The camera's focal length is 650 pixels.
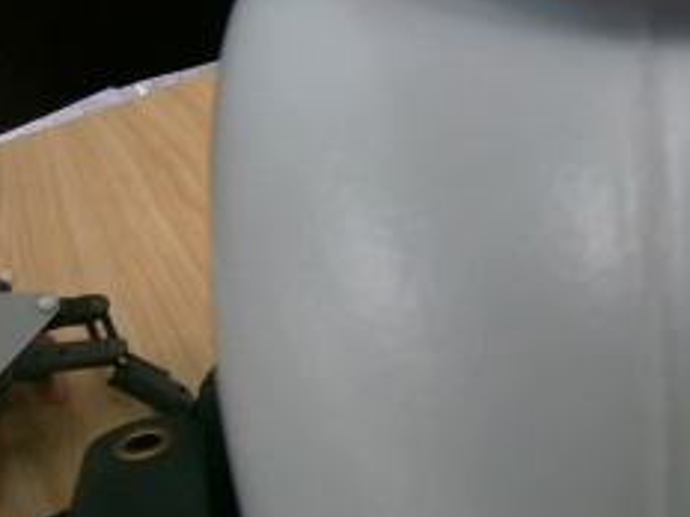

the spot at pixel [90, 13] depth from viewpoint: 125.0 centimetres
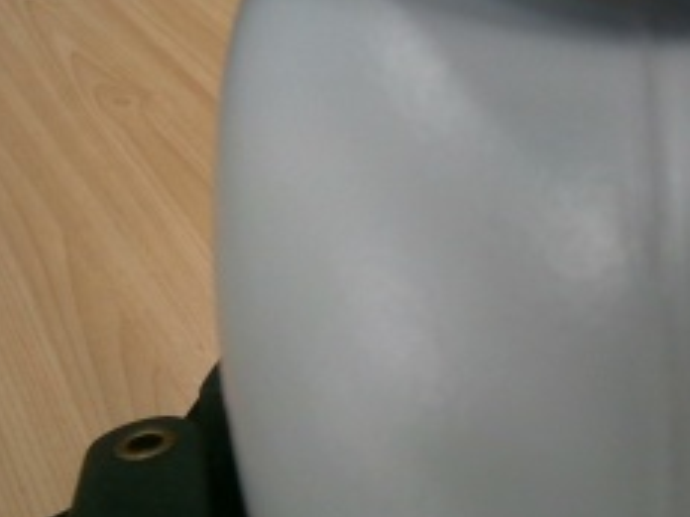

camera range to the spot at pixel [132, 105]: 37.5 centimetres
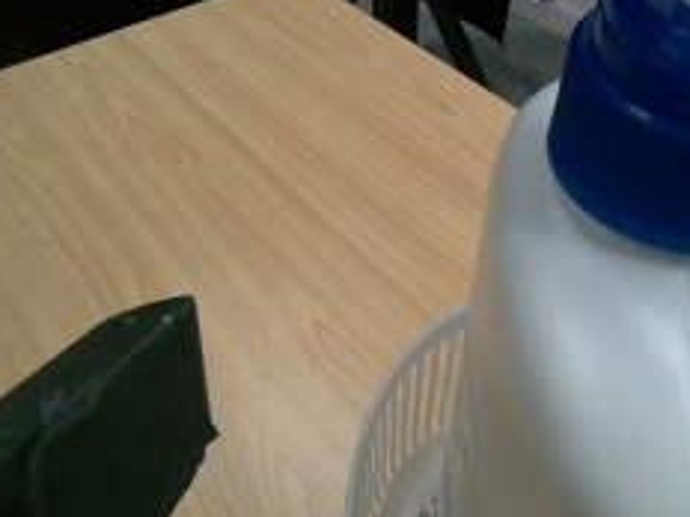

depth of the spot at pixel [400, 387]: 20.8 centimetres
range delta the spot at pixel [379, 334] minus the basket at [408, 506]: 6.8 centimetres
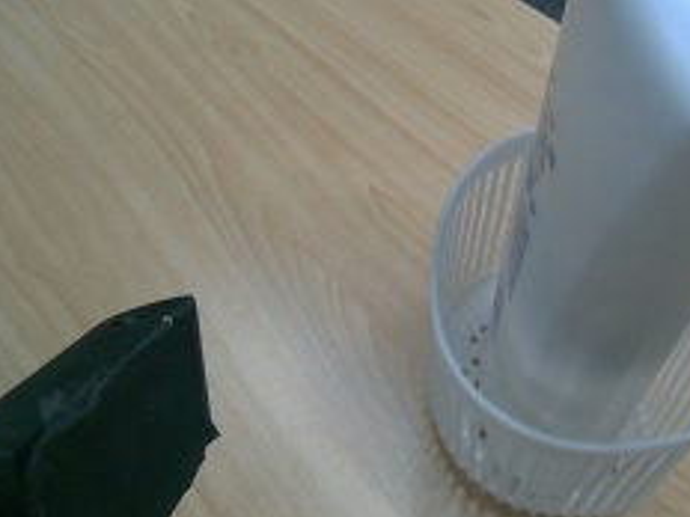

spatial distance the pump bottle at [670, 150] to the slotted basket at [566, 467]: 11.3 centimetres
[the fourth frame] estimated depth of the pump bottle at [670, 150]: 11.3 centimetres
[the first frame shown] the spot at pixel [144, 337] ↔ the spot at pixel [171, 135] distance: 17.2 centimetres
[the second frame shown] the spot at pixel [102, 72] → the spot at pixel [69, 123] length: 4.3 centimetres
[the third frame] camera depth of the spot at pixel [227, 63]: 49.0 centimetres
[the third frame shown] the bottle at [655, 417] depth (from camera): 6.2 centimetres
